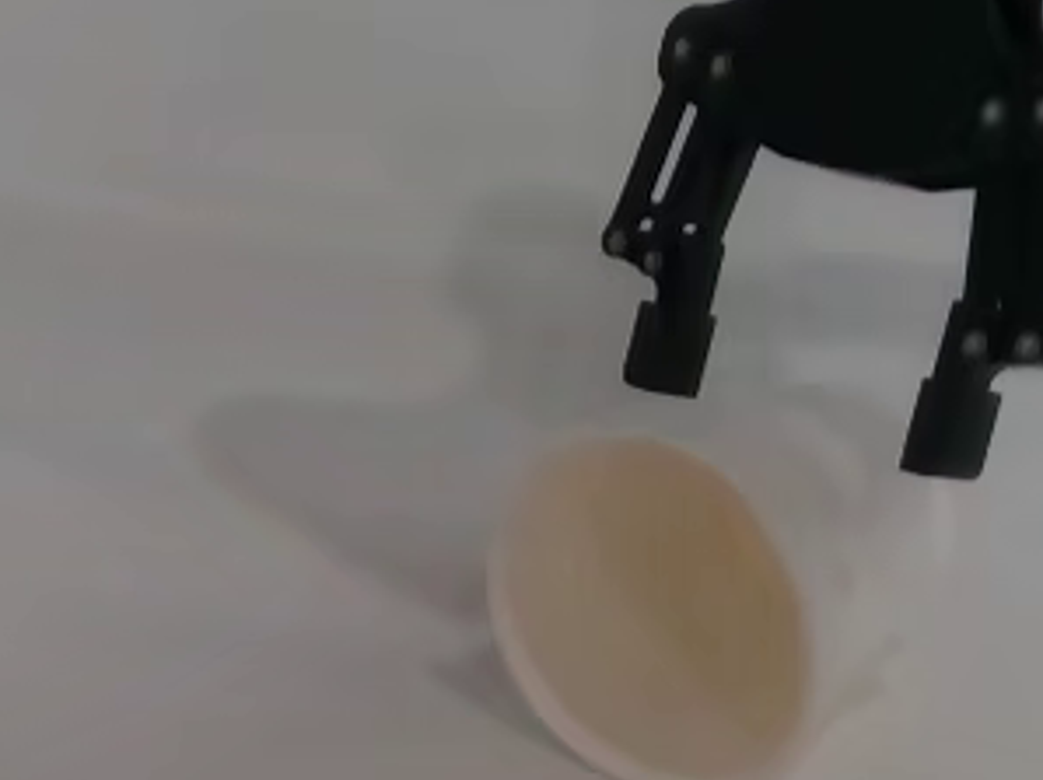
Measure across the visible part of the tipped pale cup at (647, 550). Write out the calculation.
Actual size ≈ 8.5 cm
Endpoints: (528, 474), (861, 688)
Apparent size = √((861 − 528)² + (688 − 474)²) = 396 px
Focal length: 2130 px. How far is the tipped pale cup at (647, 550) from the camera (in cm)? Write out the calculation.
Distance from the camera = focal length × actual size / apparent size = 2130 × 8.5 / 396 = 45.7 cm
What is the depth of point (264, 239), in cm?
62.8
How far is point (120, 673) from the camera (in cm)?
43.7
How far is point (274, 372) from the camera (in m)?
0.556
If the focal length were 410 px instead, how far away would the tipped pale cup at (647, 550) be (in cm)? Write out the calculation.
Distance from the camera = focal length × actual size / apparent size = 410 × 8.5 / 396 = 8.8 cm
